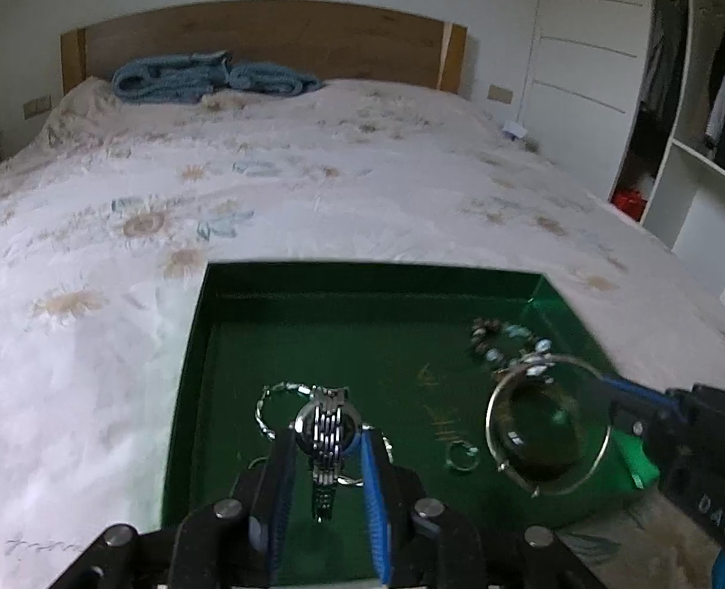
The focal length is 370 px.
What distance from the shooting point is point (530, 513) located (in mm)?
164

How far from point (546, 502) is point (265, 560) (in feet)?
0.601

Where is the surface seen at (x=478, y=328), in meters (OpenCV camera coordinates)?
(0.092, 0.025, 0.279)

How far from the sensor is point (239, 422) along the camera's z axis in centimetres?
18.8

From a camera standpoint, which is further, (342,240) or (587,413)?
(342,240)

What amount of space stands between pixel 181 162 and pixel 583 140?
1769 mm

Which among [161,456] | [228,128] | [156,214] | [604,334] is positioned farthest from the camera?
[228,128]

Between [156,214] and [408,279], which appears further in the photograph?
[156,214]

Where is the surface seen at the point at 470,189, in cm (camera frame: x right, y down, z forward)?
(18.5, -18.2, 59.0)

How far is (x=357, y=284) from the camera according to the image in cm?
29.2

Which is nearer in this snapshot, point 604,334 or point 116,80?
point 604,334

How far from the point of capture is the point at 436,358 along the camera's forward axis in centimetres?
25.5

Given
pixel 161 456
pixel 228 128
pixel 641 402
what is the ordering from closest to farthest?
pixel 641 402, pixel 161 456, pixel 228 128

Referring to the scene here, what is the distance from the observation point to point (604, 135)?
4.342 ft

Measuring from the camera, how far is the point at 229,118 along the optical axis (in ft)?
3.083

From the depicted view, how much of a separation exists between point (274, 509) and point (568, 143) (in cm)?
205.1

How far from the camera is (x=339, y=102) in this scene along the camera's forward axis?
1135 millimetres

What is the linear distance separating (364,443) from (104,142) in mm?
1092

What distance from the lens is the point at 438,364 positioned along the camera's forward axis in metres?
0.250

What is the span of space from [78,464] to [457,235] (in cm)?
42.2

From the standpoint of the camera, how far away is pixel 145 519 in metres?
0.128

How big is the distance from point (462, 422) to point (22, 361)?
322 millimetres

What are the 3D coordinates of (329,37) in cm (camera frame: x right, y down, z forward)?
(-11.1, -115.0, 132.4)
